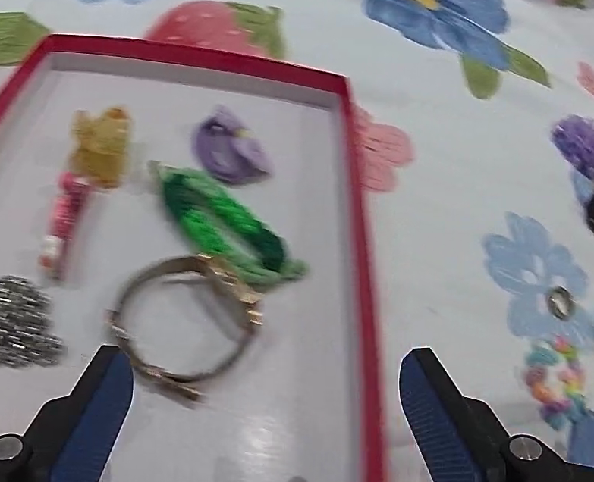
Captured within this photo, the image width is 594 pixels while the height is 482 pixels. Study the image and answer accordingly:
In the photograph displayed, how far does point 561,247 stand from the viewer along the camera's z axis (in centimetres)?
31.9

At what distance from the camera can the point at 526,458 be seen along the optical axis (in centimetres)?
7.3

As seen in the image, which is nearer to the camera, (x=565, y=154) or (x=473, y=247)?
(x=473, y=247)

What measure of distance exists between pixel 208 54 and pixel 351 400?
0.754 feet

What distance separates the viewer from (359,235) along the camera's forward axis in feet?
0.754

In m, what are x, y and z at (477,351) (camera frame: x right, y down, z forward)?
(0.100, 0.061, 0.241)

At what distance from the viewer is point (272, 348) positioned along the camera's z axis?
8.10 inches

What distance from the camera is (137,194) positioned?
0.783 feet

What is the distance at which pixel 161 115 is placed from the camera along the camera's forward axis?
278 millimetres

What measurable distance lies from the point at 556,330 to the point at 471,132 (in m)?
0.172

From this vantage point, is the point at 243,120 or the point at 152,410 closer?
the point at 152,410

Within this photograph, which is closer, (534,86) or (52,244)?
(52,244)

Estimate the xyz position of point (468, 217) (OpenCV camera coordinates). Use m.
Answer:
(0.116, -0.015, 0.302)

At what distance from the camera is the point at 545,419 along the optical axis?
0.725 ft

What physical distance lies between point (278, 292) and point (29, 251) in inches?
4.85

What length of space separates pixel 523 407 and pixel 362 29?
32.3cm

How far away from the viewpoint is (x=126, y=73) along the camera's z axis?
0.951ft

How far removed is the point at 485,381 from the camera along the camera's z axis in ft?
0.755

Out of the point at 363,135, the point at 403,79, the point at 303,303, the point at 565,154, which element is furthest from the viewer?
the point at 565,154

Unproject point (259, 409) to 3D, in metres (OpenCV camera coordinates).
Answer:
(-0.015, 0.071, 0.187)

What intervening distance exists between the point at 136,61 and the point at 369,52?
19.0 centimetres

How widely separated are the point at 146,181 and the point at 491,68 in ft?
1.171

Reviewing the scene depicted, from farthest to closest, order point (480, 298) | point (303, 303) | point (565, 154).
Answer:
point (565, 154), point (480, 298), point (303, 303)
